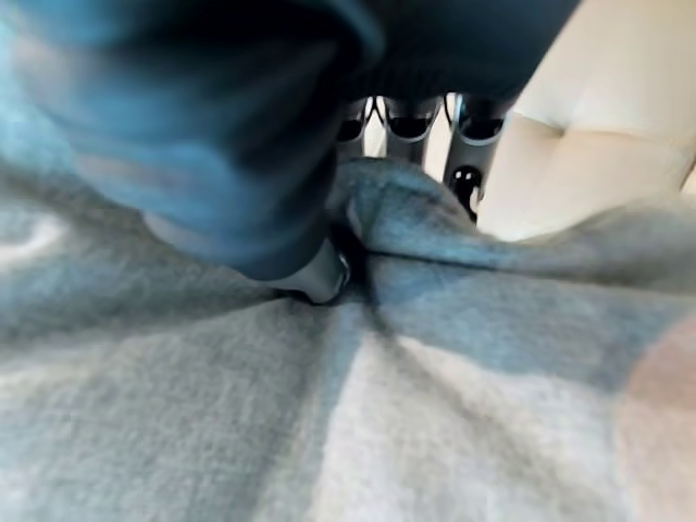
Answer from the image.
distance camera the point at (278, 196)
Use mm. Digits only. 68
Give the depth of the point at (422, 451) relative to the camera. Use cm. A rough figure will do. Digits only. 8
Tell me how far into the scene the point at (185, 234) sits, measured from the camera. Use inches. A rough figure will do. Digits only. 3
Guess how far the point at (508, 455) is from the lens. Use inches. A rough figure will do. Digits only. 3
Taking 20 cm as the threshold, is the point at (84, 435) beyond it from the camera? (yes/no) no
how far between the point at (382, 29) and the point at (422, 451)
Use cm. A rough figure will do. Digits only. 9
